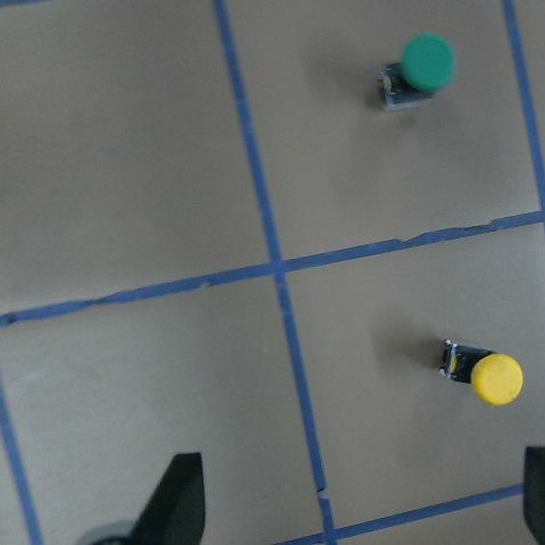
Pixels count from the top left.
In reality, the yellow cap is 3.6 centimetres wide.
The camera depth at the yellow cap is 37.3 centimetres.
